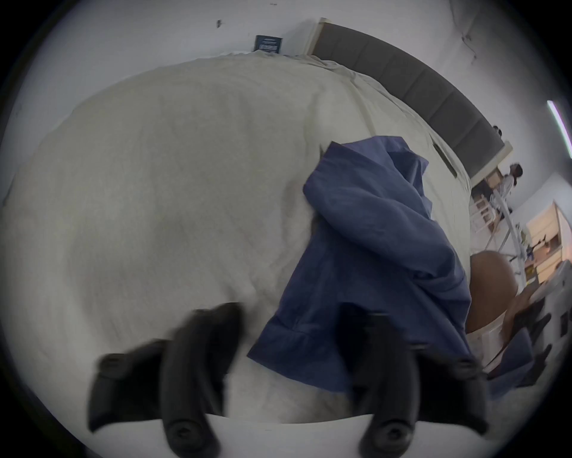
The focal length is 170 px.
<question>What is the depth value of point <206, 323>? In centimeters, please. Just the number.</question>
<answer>7.1</answer>
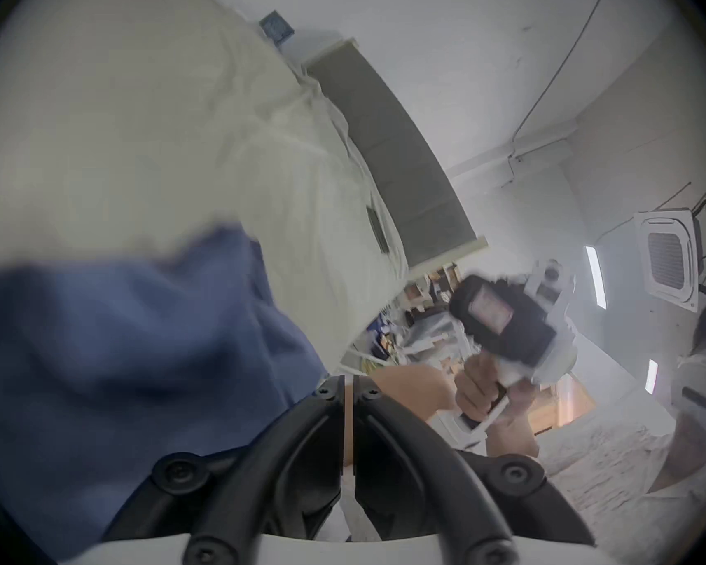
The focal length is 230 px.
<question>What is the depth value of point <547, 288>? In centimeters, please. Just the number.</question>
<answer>16.4</answer>
